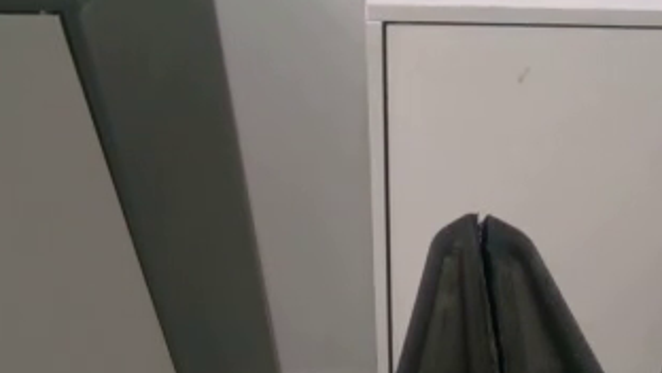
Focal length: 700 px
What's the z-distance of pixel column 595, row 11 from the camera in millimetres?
411mm
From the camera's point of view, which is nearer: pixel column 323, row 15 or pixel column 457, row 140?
Pixel column 457, row 140
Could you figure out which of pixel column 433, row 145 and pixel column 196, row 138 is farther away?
Pixel column 196, row 138
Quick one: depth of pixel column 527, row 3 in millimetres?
418mm
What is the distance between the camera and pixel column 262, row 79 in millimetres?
784mm
